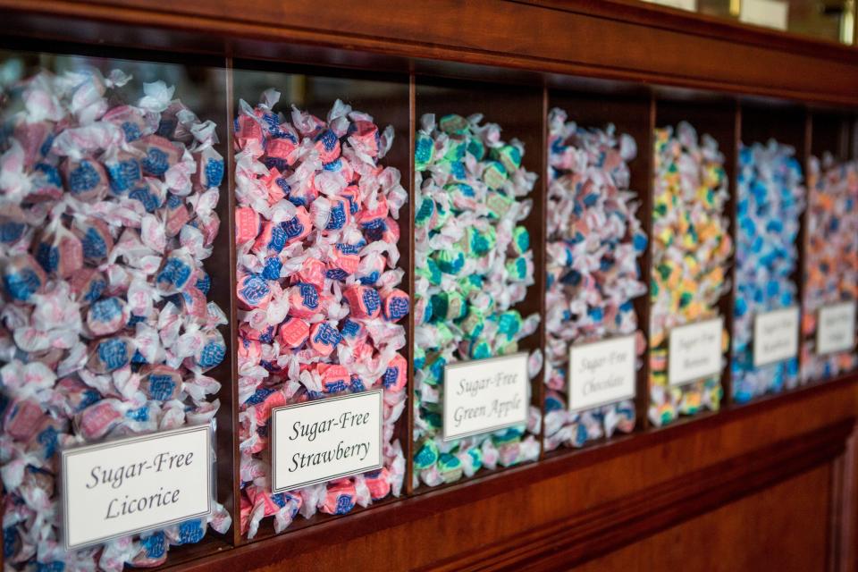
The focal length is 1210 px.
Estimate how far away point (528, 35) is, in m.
0.814
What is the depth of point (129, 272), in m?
0.742
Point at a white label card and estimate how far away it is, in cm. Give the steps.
Pixel: (136, 485)
Opposite edges: (63, 508), (211, 458)
Apparent span = √((211 − 63)² + (508 − 458)²) = 156 px
Physical span ≈ 9.5 cm
Depth = focal length × physical span / apparent span = 1210 × 9.5 / 156 = 73.7 cm
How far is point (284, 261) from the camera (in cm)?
80.6
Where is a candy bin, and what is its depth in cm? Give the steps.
Pixel: (322, 295)
Opposite edges: (318, 520), (322, 77)
Apparent span = √((322 − 318)² + (520 − 77)²) = 443 px
Physical span ≈ 30.1 cm
Depth = focal length × physical span / apparent span = 1210 × 30.1 / 443 = 82.2 cm
